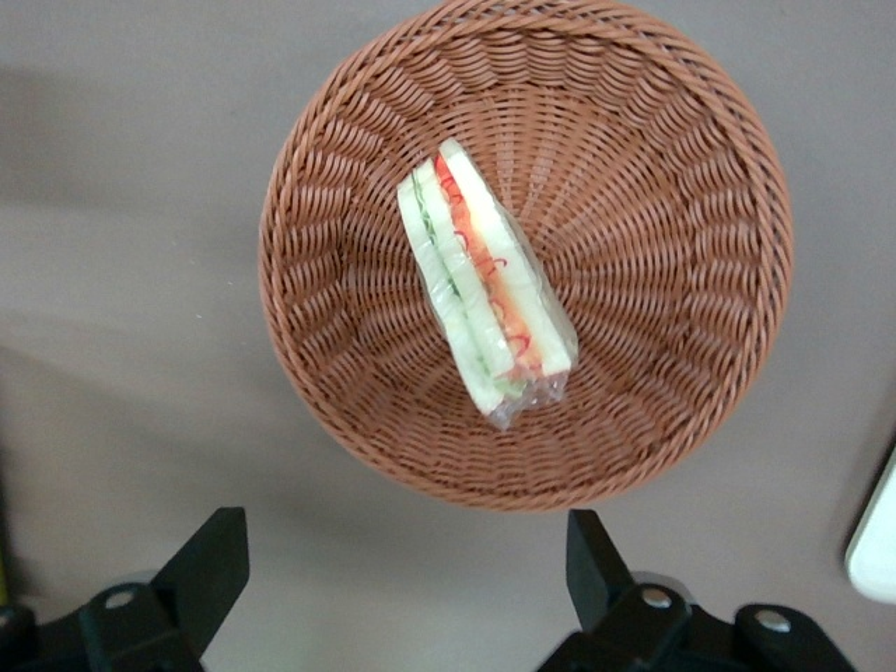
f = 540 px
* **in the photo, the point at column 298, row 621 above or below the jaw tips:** below
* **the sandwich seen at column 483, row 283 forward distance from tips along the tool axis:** 10.5 centimeters
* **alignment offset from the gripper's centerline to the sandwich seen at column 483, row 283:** right by 2.8 centimeters and up by 6.4 centimeters
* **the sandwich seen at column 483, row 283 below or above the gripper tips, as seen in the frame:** above
